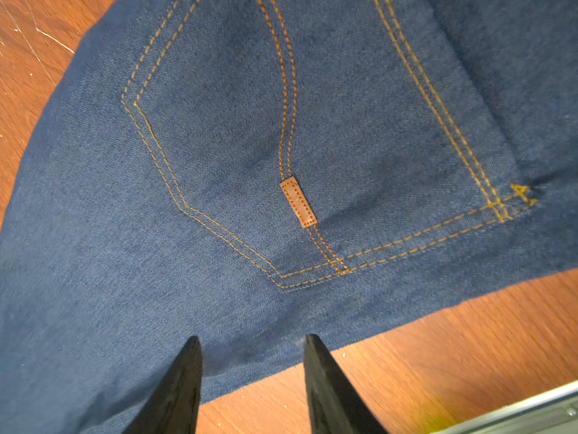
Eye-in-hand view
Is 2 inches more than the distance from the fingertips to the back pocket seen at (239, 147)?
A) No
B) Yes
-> A
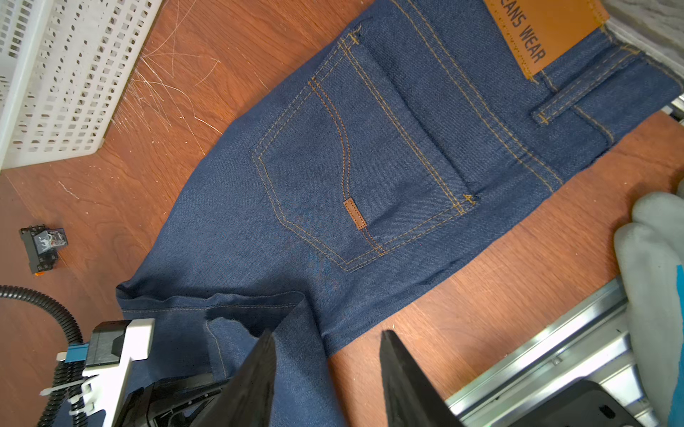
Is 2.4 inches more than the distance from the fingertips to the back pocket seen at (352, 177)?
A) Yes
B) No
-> B
